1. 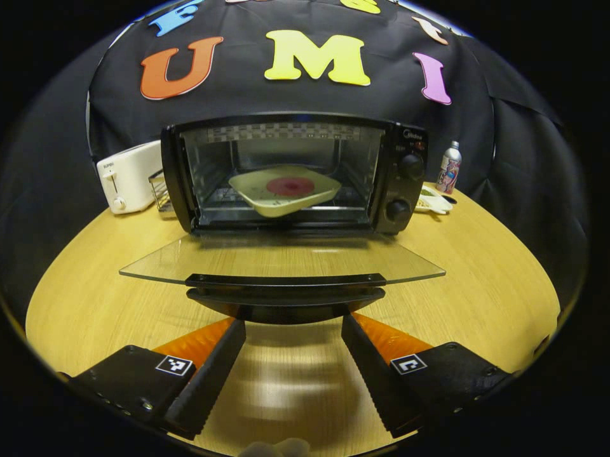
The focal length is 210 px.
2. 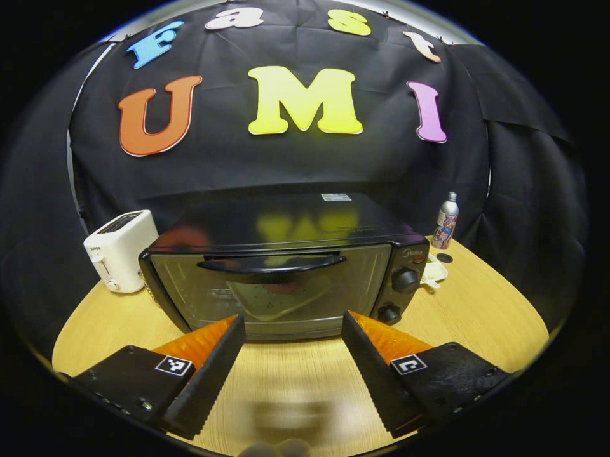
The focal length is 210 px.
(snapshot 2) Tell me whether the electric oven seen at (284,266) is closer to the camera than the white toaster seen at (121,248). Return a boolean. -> true
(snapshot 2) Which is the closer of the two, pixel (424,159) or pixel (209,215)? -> pixel (209,215)
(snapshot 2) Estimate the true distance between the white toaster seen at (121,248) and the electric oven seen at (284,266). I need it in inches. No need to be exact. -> 14 inches
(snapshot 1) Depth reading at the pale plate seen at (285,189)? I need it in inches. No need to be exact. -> 11 inches
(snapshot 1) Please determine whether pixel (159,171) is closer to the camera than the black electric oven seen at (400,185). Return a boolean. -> false
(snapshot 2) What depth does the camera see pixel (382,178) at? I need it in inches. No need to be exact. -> 22 inches
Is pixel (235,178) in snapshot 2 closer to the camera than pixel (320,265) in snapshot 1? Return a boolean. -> false
